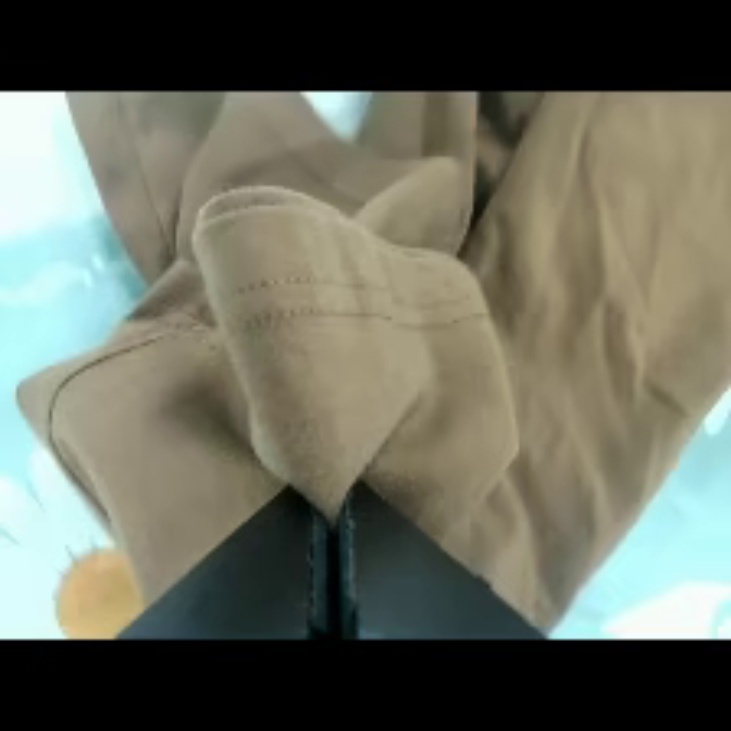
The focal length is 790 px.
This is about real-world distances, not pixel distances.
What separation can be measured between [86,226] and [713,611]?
320mm

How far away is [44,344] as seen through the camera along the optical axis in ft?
0.936

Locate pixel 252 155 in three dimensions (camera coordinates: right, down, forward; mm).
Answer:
(-32, -81, 283)

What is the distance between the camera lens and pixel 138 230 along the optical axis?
0.281 metres

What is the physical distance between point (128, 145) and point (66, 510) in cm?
13.4

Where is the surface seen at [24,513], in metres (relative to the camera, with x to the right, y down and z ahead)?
(-0.113, 0.049, 0.281)

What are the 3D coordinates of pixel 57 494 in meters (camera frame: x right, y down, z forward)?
(-0.103, 0.042, 0.285)

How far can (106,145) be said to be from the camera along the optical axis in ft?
0.915

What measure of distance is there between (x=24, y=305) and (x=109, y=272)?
32 millimetres

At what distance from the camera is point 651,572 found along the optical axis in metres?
0.352

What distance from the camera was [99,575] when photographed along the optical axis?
0.287m

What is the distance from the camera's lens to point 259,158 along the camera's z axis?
28.3 cm

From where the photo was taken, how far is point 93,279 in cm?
29.0

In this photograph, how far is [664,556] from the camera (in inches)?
13.94

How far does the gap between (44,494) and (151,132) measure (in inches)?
5.37

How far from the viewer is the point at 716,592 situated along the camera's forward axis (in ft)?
1.188

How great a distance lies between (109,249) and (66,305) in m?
0.026
